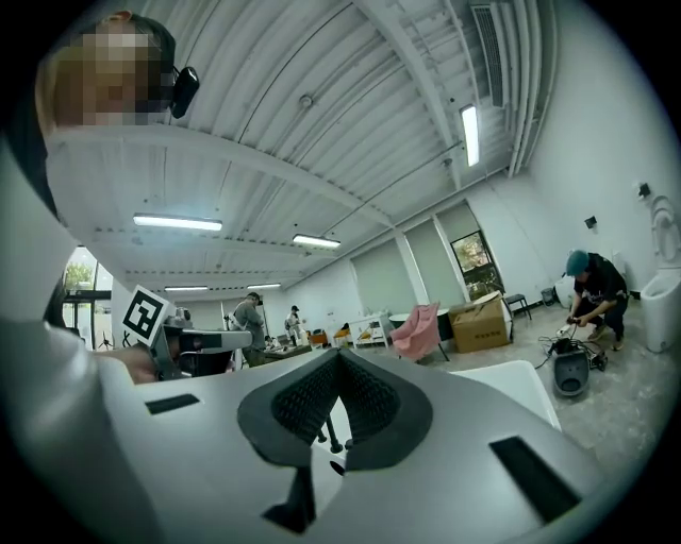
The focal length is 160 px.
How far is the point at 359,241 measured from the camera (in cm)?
446.7

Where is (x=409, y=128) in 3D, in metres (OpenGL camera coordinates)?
(0.907, 1.785, -1.508)

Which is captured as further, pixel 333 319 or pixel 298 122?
pixel 333 319

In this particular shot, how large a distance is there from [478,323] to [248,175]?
360.2cm

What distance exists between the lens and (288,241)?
363.7cm

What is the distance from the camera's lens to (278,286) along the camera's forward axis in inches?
236.12

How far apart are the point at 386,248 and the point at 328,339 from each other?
361.6 centimetres

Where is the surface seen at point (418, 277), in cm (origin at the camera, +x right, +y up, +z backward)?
(197.9, -17.8, -361.4)

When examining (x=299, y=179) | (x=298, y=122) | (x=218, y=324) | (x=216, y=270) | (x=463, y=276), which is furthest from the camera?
(x=218, y=324)

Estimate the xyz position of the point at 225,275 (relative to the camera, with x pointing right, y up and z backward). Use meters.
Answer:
(-3.302, -0.156, -4.207)

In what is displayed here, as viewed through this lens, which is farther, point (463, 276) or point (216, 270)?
point (216, 270)

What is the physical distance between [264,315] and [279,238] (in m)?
3.594

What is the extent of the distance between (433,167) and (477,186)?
4.690 ft

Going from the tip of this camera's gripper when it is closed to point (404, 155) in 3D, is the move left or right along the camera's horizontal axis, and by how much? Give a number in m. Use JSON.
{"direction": "right", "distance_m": 1.013}

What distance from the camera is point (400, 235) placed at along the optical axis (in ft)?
12.900

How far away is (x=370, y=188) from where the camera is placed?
8.459ft

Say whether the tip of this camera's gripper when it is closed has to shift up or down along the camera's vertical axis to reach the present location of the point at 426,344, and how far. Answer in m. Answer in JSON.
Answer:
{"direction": "down", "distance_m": 0.956}

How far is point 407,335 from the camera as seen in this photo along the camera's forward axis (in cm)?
234.4

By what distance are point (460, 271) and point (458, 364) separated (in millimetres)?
2154

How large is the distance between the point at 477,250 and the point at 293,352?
13.432 ft

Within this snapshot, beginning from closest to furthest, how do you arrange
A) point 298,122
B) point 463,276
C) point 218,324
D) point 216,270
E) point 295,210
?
point 298,122 < point 295,210 < point 463,276 < point 216,270 < point 218,324

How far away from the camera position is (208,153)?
1.073 m

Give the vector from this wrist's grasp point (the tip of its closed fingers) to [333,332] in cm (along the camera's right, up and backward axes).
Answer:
(-9.2, -202.9, -510.4)

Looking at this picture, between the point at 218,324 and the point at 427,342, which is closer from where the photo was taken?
the point at 427,342

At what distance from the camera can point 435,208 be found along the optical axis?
3302mm

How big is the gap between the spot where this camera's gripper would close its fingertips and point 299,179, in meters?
2.105

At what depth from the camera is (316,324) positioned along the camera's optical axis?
582.8 centimetres
